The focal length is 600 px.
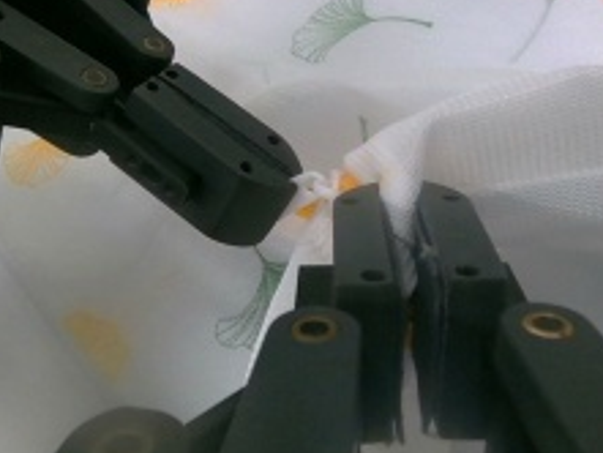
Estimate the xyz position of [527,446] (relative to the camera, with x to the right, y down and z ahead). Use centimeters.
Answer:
(2.5, 2.5, 6.6)

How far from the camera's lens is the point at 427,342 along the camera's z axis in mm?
85

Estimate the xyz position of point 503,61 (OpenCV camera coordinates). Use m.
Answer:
(0.070, -0.057, 0.198)

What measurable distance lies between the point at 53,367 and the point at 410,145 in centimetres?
18.4

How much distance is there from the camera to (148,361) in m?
0.219

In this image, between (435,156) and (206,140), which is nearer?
(435,156)

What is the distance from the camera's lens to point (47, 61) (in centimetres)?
14.9

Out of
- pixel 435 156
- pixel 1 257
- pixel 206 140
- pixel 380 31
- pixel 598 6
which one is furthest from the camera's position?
pixel 1 257

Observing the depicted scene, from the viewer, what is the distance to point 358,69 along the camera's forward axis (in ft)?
0.760

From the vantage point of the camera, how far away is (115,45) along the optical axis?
166 millimetres

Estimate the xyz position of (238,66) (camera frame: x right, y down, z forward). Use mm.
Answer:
(-28, -73, 271)

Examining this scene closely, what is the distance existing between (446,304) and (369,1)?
19.9 centimetres

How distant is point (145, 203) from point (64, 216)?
5.3 cm

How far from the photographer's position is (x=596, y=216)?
0.394 ft

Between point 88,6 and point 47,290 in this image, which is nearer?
point 88,6

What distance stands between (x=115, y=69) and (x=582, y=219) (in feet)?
0.422

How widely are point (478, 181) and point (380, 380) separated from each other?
0.066m

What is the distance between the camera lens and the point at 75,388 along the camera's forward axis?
0.232 meters

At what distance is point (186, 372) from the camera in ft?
0.681

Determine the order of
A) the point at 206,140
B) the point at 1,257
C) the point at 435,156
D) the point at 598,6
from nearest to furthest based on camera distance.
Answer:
1. the point at 435,156
2. the point at 206,140
3. the point at 598,6
4. the point at 1,257

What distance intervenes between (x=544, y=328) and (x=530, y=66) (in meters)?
0.147

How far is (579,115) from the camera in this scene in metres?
0.125

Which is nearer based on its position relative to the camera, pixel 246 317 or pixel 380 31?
pixel 246 317
